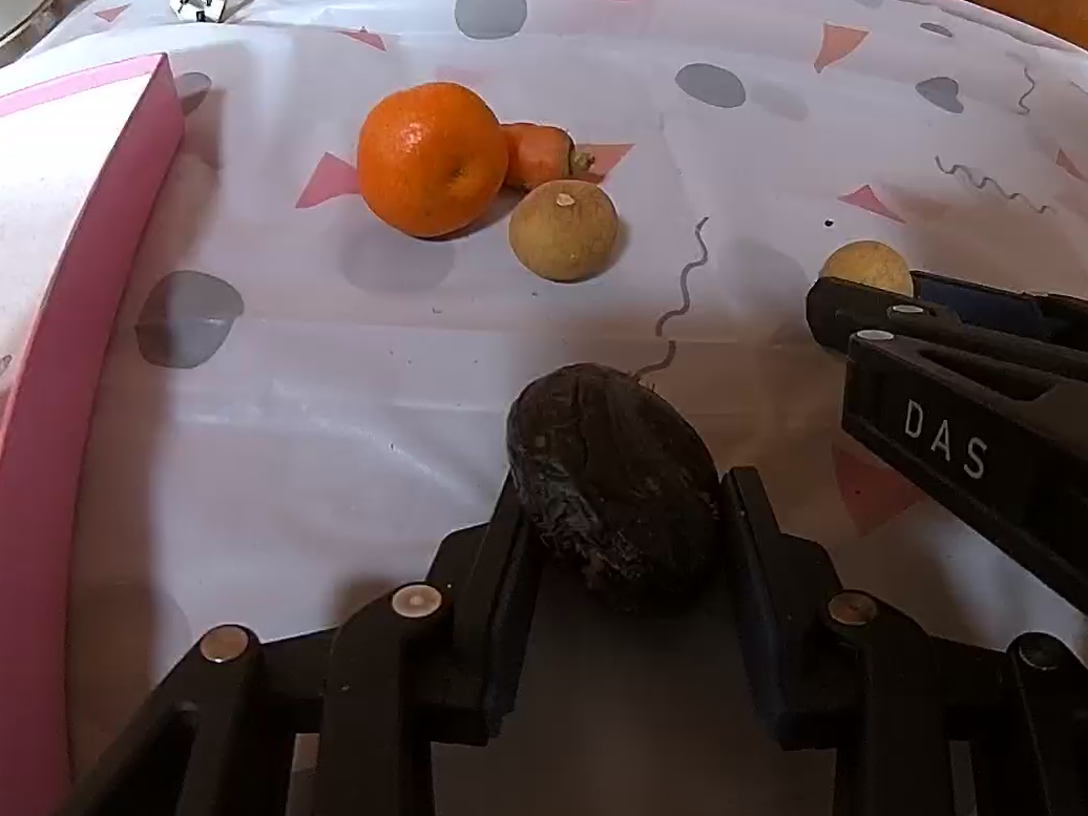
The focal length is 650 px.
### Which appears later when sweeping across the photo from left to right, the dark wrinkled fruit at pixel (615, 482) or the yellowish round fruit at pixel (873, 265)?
the yellowish round fruit

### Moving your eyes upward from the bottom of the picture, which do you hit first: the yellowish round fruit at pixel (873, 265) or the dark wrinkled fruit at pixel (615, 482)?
the dark wrinkled fruit

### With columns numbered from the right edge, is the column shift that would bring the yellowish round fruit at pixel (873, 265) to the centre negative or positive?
positive

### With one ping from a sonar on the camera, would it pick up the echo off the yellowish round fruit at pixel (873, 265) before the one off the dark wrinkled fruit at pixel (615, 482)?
no

